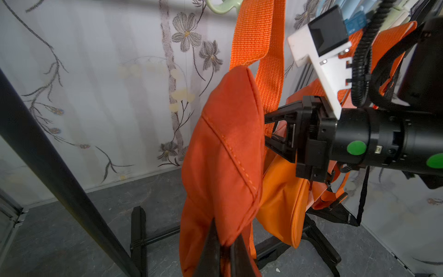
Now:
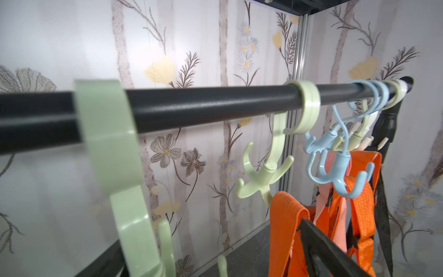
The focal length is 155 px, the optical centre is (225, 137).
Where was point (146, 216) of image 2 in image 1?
moved
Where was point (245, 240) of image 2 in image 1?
hidden
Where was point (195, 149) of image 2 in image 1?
[215, 42]
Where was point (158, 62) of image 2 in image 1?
out of view
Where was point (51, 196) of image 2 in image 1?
[86, 42]
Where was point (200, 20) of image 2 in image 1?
out of view
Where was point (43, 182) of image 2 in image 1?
[78, 23]
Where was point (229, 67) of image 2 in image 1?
out of view
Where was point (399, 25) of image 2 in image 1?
out of view
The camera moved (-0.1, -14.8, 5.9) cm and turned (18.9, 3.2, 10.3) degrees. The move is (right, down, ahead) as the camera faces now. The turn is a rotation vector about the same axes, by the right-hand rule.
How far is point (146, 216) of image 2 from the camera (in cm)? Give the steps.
Match in image 1: it moved, so can't triangulate
Depth ≈ 6.3 cm
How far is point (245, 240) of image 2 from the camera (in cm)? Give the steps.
Match in image 1: hidden, so can't triangulate
Depth ≈ 74.7 cm
